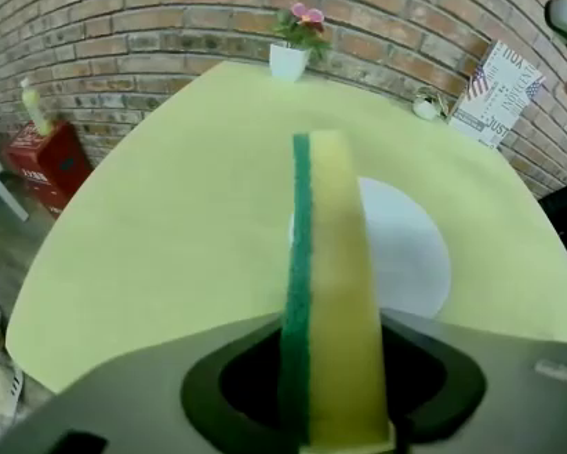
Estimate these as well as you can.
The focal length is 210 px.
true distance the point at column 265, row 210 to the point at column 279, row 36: 17.5 in
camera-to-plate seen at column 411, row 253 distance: 6.5 in
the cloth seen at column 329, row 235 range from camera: 4.1 in
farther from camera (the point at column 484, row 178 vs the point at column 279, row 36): the point at column 279, row 36
